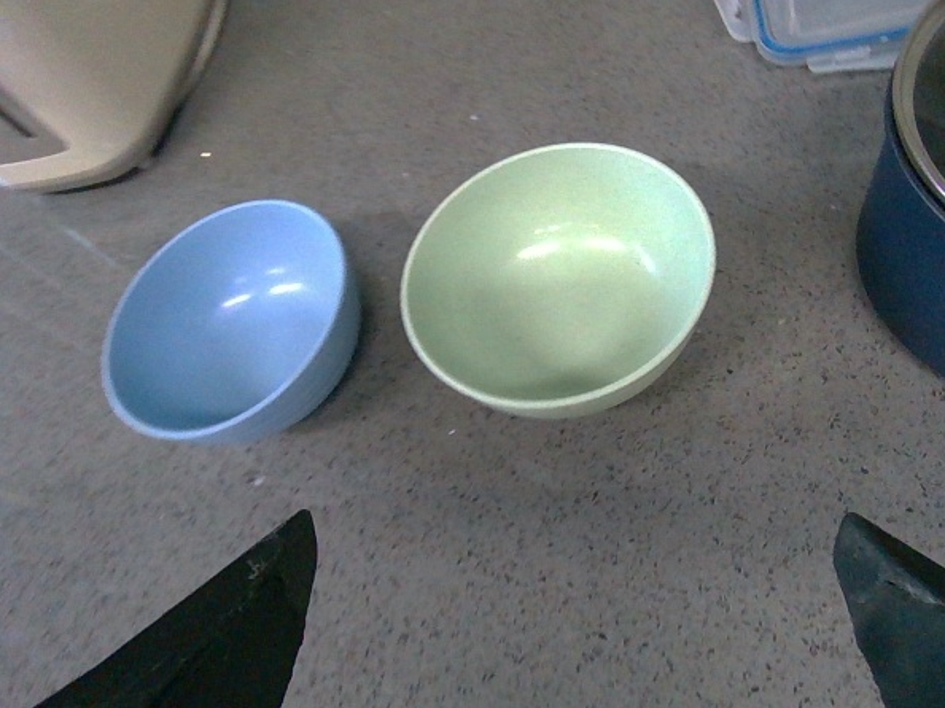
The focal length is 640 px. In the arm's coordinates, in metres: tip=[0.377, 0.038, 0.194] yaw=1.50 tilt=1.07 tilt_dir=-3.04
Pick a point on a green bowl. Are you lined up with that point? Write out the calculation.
Green bowl: pixel (560, 274)
Where the gripper would land if it went straight down: (658, 655)
Error right in the picture: about -0.029 m
Error up in the picture: about 0.177 m
Picture right, in the arm's axes = (cos(yaw), sin(yaw)) = (cos(1.50), sin(1.50)) = (0.071, 0.997)
Picture up, in the arm's axes = (-sin(yaw), cos(yaw)) = (-0.997, 0.071)
Move = error right * picture right + error up * picture up = -0.029 * (0.071, 0.997) + 0.177 * (-0.997, 0.071) = (-0.179, -0.016) m
Goal = tip + move = (0.377, 0.038) + (-0.179, -0.016) = (0.198, 0.022) m
Distance to move = sqrt((-0.179)^2 + (-0.016)^2) = 0.180 m
Lined up (within 0.02 m)? 0.180 >= 0.02, so no
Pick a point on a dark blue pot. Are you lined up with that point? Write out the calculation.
Dark blue pot: pixel (942, 287)
Where the gripper would land if it went straight down: (658, 655)
Error right in the picture: about 0.114 m
Error up in the picture: about 0.110 m
Picture right, in the arm's axes = (cos(yaw), sin(yaw)) = (cos(1.50), sin(1.50)) = (0.071, 0.997)
Picture up, in the arm's axes = (-sin(yaw), cos(yaw)) = (-0.997, 0.071)
Move = error right * picture right + error up * picture up = 0.114 * (0.071, 0.997) + 0.110 * (-0.997, 0.071) = (-0.102, 0.121) m
Goal = tip + move = (0.377, 0.038) + (-0.102, 0.121) = (0.275, 0.159) m
Distance to move = sqrt((-0.102)^2 + 0.121^2) = 0.158 m
Lined up (within 0.02 m)? 0.158 >= 0.02, so no
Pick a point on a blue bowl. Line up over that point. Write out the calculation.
Blue bowl: pixel (231, 338)
Where the gripper would land if it went straight down: (658, 655)
Error right in the picture: about -0.213 m
Error up in the picture: about 0.165 m
Picture right, in the arm's axes = (cos(yaw), sin(yaw)) = (cos(1.50), sin(1.50)) = (0.071, 0.997)
Picture up, in the arm's axes = (-sin(yaw), cos(yaw)) = (-0.997, 0.071)
Move = error right * picture right + error up * picture up = -0.213 * (0.071, 0.997) + 0.165 * (-0.997, 0.071) = (-0.180, -0.201) m
Goal = tip + move = (0.377, 0.038) + (-0.180, -0.201) = (0.197, -0.163) m
Distance to move = sqrt((-0.180)^2 + (-0.201)^2) = 0.270 m
Lined up before the move (within 0.02 m)? 0.270 >= 0.02, so no
